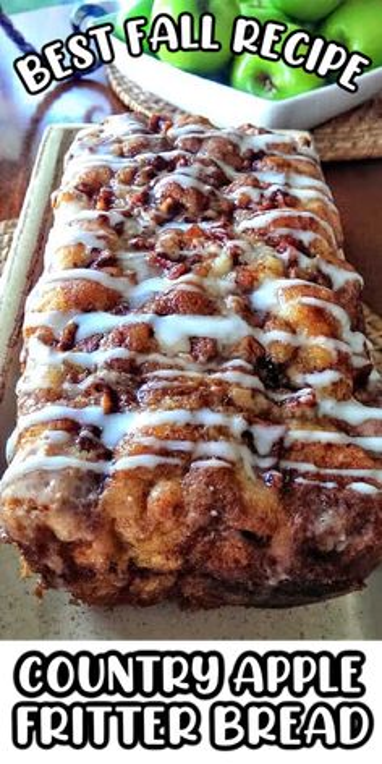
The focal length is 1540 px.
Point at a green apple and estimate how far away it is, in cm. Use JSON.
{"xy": [271, 76], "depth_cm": 122.6}
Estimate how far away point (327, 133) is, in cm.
121.7
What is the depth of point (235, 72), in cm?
123.9
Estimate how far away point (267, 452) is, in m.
0.82
